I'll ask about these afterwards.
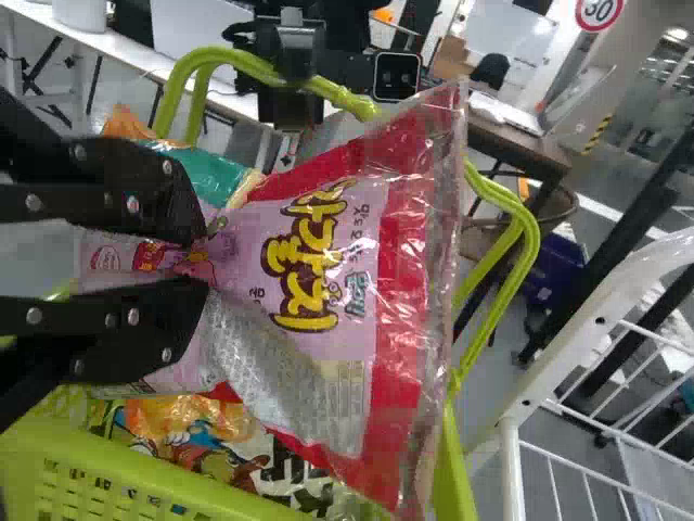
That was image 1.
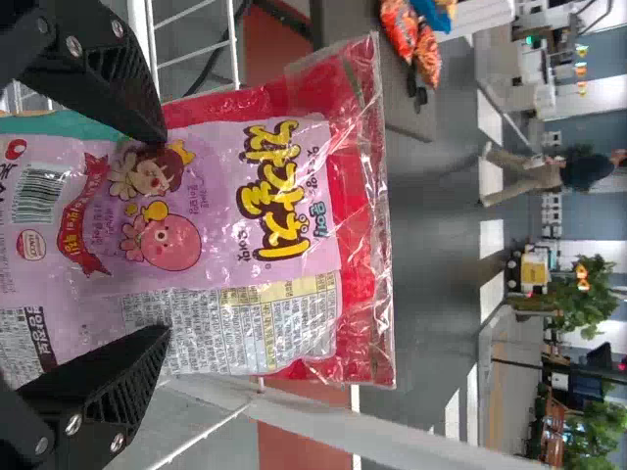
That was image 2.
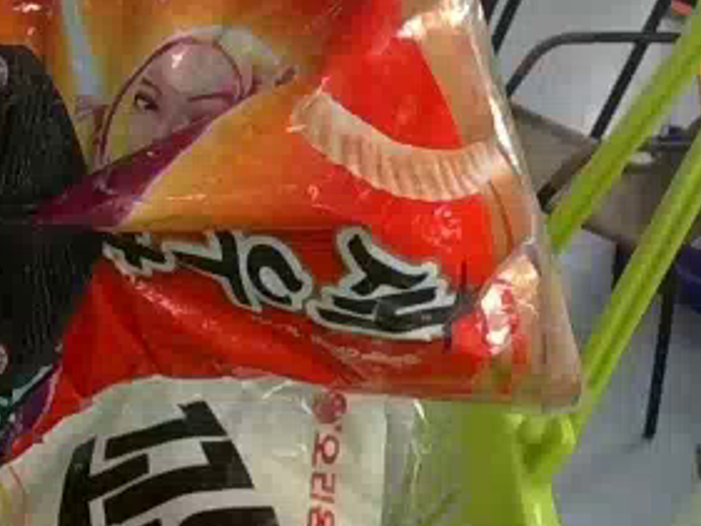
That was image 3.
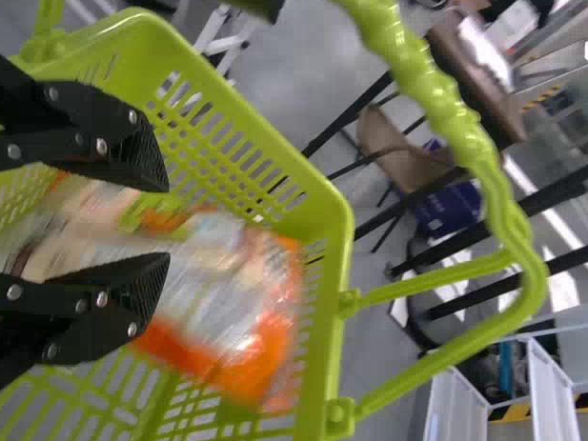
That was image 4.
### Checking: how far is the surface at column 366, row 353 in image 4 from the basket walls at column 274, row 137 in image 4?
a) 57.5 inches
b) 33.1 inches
a)

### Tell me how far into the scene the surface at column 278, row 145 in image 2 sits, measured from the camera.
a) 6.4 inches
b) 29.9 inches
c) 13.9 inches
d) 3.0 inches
a)

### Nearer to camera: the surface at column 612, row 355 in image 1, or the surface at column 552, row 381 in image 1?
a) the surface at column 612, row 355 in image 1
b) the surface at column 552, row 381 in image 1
b)

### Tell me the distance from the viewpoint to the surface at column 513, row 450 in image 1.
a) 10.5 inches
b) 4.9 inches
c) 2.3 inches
a)

